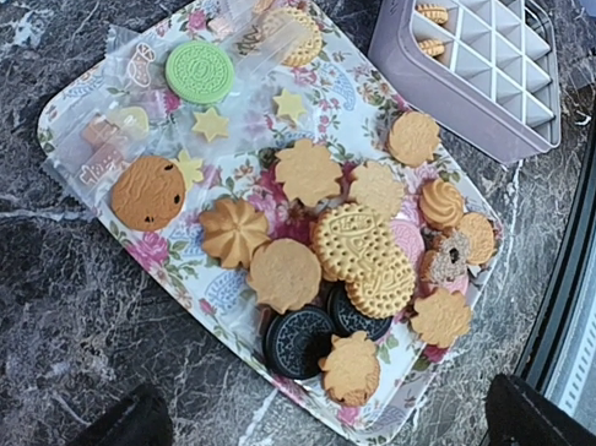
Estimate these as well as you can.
If the image is split into two equal columns numbered 0 and 1 from the right, which holds the sprinkled cookie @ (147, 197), column 0 or column 1? -> Column 1.
Which direction, right or left, do you sweep the sprinkled cookie to get it farther from the gripper, as the camera sees it? -> Left.
